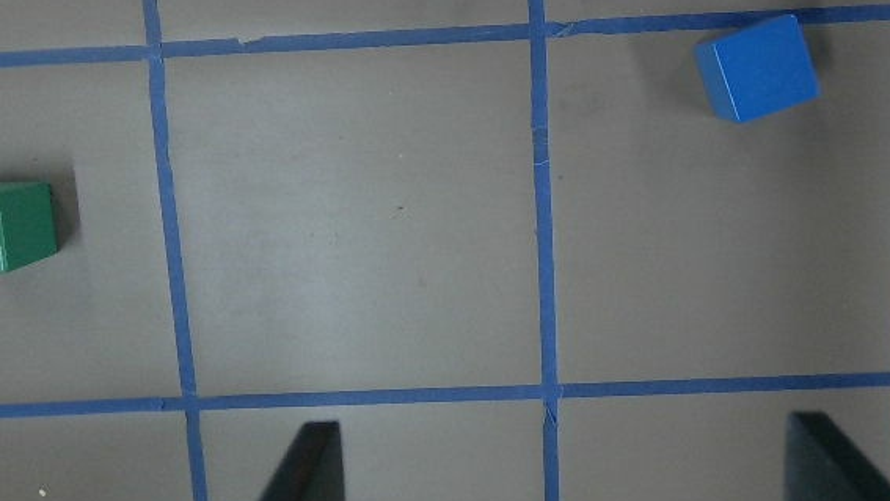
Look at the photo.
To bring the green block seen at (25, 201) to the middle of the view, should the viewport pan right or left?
left
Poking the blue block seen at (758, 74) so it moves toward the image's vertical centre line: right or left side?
right
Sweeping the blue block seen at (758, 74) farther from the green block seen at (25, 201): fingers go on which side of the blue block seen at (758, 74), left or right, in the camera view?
left
